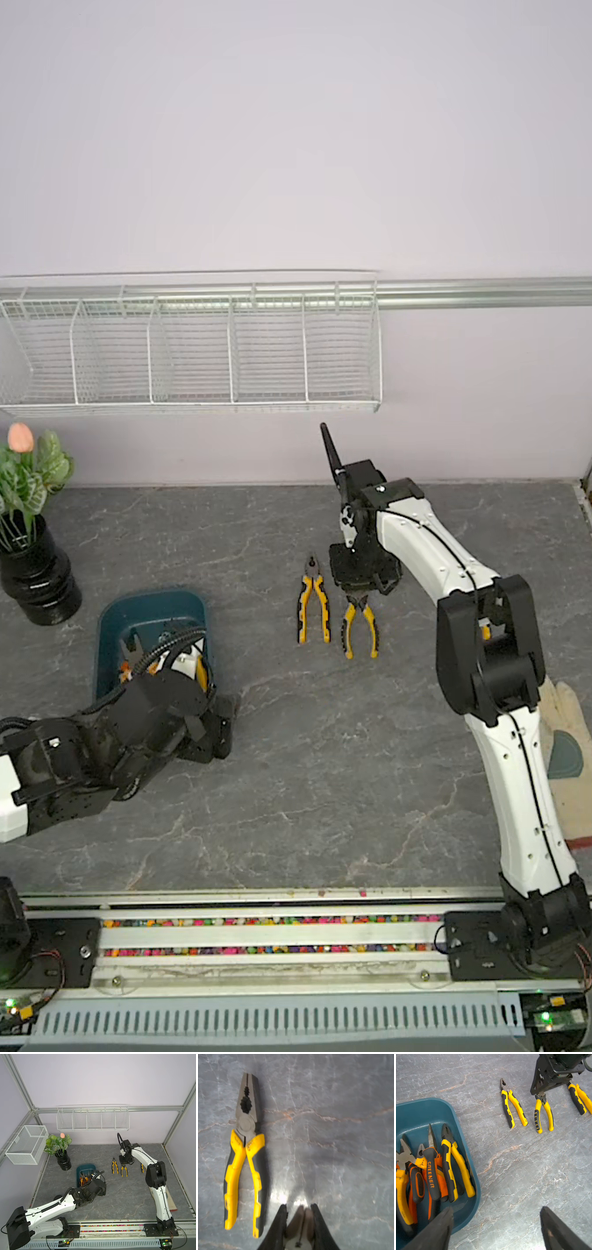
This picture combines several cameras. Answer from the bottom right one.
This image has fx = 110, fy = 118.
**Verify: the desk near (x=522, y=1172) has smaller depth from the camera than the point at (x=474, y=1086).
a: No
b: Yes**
b: Yes

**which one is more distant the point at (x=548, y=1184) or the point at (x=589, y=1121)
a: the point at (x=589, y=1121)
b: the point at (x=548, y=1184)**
a: the point at (x=589, y=1121)

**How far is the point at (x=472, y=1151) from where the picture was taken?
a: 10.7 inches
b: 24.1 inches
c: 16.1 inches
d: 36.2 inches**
a: 10.7 inches

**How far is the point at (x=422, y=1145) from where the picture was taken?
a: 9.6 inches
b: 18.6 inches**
a: 9.6 inches

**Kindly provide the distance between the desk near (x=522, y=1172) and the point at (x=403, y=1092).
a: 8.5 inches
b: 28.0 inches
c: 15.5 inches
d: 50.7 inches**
c: 15.5 inches

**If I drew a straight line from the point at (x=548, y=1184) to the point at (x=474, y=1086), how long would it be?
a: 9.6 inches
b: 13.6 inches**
b: 13.6 inches

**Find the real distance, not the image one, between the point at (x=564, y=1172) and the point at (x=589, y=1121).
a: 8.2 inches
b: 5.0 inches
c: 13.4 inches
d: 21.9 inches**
a: 8.2 inches

